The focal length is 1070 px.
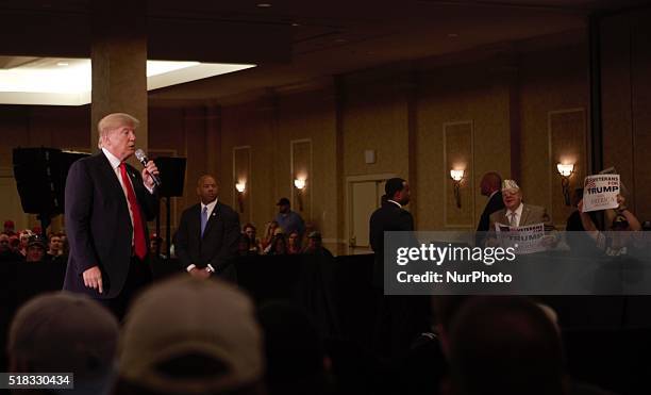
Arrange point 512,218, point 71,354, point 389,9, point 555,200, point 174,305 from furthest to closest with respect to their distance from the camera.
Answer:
point 555,200 > point 389,9 > point 512,218 > point 71,354 > point 174,305

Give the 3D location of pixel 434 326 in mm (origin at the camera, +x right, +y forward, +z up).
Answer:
(899, 8781, -1061)

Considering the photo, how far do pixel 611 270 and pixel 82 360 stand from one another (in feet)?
18.1

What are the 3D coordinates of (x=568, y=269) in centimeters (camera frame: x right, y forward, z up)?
(162, 709, -48)

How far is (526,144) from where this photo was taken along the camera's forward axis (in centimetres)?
1498

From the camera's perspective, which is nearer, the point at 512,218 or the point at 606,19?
the point at 512,218

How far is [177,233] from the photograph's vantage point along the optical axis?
849cm

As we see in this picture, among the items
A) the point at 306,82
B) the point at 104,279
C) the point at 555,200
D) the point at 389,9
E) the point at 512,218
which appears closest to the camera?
the point at 104,279

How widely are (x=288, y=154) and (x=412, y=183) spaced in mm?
3718

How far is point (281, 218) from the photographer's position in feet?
60.8

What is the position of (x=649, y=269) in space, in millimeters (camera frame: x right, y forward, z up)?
(2005, 6594, -448)

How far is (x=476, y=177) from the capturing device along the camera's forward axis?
15.7 metres

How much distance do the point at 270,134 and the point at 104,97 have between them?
10805 mm

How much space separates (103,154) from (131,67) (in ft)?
16.2

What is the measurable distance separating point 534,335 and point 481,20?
38.9ft

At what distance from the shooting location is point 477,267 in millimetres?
7496

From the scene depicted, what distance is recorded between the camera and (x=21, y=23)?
12.0 m

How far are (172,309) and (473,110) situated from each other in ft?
49.1

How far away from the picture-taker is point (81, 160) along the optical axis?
16.4ft

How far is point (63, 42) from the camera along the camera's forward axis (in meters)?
12.4

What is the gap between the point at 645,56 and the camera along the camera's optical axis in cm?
1187

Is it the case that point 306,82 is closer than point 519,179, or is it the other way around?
point 519,179

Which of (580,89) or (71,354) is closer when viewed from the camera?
(71,354)
